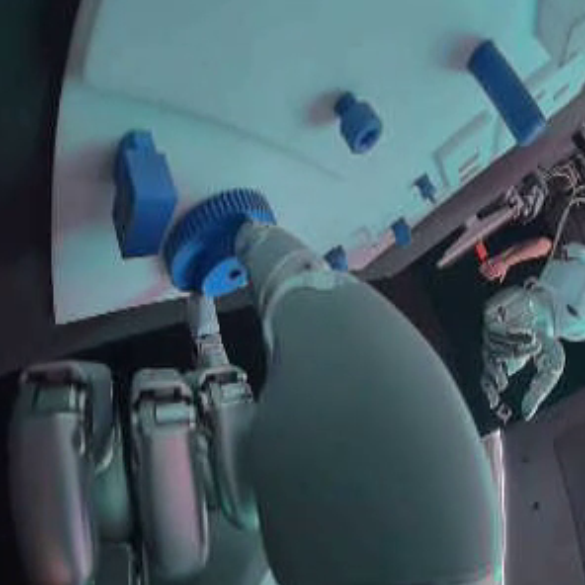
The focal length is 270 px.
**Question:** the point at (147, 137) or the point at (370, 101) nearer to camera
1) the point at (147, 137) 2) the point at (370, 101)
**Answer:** 1

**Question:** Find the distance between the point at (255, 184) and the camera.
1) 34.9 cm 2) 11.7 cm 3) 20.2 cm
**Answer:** 2

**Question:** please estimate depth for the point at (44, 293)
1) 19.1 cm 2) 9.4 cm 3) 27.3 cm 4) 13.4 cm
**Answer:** 2

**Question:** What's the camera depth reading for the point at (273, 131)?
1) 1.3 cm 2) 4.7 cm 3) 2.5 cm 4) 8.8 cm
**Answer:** 4

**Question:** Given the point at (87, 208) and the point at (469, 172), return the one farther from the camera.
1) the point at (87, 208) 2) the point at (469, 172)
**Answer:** 2

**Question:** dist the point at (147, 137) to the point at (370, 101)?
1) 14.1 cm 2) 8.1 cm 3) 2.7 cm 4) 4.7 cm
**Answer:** 2

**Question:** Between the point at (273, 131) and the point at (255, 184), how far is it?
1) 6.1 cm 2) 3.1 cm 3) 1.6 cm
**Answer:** 2

